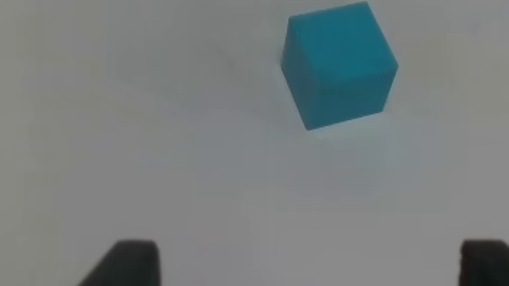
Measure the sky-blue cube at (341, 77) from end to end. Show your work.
Actual size ≈ 5.3 cm
Edges: (325, 11), (352, 119)
Size in the image = √((352 - 325)² + (119 - 11)²) = 111 px
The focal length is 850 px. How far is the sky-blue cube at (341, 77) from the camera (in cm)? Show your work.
Distance from the camera = focal length × actual size / size in the image = 850 × 5.3 / 111 = 40.6 cm
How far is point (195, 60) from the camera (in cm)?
42.2
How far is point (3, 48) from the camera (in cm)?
41.4
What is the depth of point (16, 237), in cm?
35.6
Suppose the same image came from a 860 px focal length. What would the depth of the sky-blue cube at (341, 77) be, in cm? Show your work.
Distance from the camera = focal length × actual size / size in the image = 860 × 5.3 / 111 = 41.1 cm
